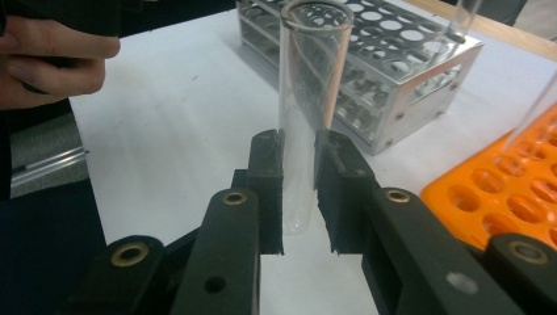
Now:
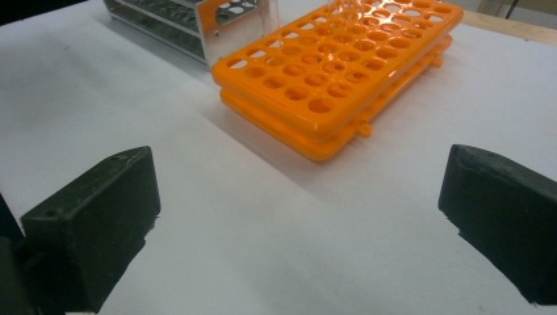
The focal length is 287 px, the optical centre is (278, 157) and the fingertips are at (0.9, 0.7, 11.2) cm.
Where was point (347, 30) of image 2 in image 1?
out of view
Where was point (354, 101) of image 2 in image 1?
out of view
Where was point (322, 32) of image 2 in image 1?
out of view
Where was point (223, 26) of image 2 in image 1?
[411, 105]
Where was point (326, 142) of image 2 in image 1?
out of view
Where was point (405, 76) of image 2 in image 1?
out of view
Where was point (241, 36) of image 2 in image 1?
[421, 114]
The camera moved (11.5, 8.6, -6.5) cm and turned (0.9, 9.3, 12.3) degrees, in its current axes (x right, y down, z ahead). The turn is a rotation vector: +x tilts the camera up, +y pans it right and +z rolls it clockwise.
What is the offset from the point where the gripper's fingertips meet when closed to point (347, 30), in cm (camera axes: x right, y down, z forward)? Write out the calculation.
Match in image 1: out of view, so can't triangulate
Depth ≈ 27.5 cm
Right of the camera = (x − centre x) × depth ÷ focal length = (347 − 278) × 27.5 ÷ 287 = 6.6 cm
Down from the camera = (y − centre y) × depth ÷ focal length = (30 − 157) × 27.5 ÷ 287 = -12.2 cm
Offset = (right, down, depth) − fingertips = (6.6, -12.2, 27.5) − (0.9, 0.7, 11.2) = (5.7, -12.9, 16.3) cm
Is that point where the fingertips would close? no
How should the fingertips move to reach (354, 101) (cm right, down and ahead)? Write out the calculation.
Match in image 1: out of view, so can't triangulate
Depth ≈ 20.2 cm
Right of the camera = (x − centre x) × depth ÷ focal length = (354 − 278) × 20.2 ÷ 287 = 5.3 cm
Down from the camera = (y − centre y) × depth ÷ focal length = (101 − 157) × 20.2 ÷ 287 = -3.9 cm
Offset = (right, down, depth) − fingertips = (5.3, -3.9, 20.2) − (0.9, 0.7, 11.2) = (4.4, -4.6, 9.0) cm
Is that point where the fingertips would close? no
